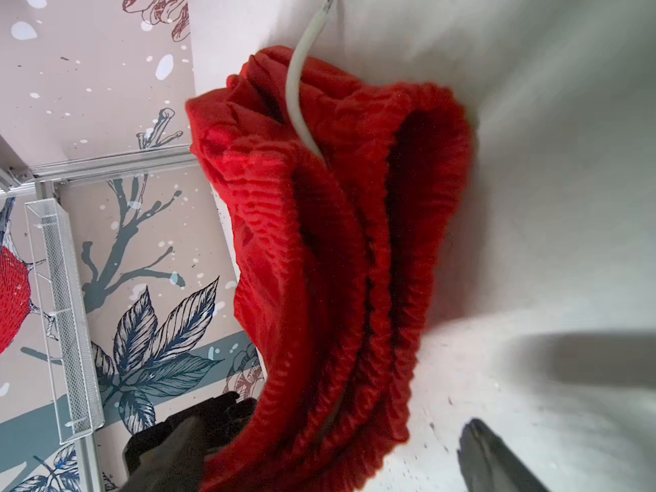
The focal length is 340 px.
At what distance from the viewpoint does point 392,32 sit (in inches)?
4.60

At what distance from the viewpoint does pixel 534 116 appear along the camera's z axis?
79mm

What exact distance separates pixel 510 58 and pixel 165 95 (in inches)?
31.39

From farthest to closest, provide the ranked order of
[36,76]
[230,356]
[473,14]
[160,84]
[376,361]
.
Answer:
[230,356]
[160,84]
[36,76]
[376,361]
[473,14]

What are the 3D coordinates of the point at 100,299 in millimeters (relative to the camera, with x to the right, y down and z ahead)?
(-519, 114, 790)

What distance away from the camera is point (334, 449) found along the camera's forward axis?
0.118 m

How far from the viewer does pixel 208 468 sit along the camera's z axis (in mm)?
118

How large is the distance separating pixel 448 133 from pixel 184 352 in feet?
2.766

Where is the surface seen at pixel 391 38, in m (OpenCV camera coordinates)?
(0.022, -0.068, 0.118)

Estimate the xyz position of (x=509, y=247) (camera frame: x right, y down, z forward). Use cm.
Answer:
(5.1, 0.0, 9.5)

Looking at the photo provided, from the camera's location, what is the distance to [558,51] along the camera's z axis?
0.071 metres

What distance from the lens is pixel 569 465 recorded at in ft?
0.310

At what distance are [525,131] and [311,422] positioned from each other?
0.340ft

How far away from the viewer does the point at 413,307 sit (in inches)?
4.38

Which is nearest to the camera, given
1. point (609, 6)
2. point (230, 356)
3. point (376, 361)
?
point (609, 6)

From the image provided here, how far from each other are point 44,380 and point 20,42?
1.974ft

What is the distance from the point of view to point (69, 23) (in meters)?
0.539

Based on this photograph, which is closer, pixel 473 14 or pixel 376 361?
pixel 473 14

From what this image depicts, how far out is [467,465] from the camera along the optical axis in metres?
0.092

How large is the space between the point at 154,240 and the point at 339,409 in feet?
2.813

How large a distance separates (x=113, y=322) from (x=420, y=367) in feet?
2.723

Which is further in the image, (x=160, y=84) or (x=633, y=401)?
(x=160, y=84)

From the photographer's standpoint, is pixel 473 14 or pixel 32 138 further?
pixel 32 138
